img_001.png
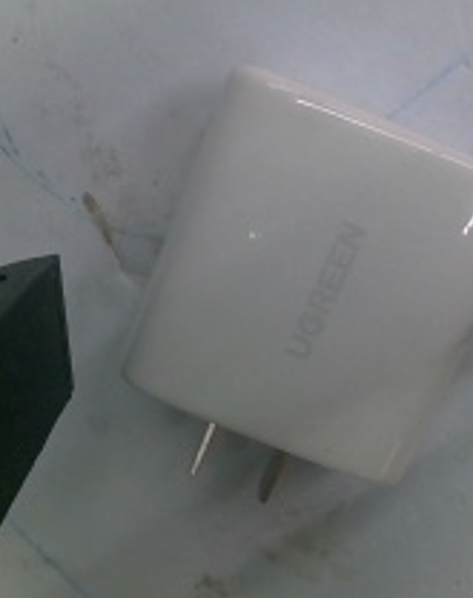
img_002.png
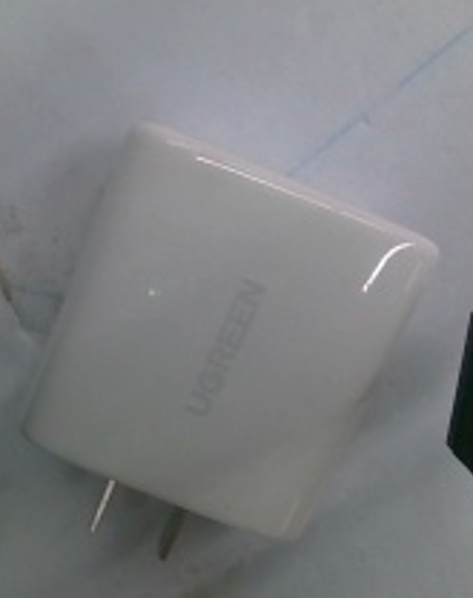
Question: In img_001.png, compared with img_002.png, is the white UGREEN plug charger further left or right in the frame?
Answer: right

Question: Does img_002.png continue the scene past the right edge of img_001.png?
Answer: yes

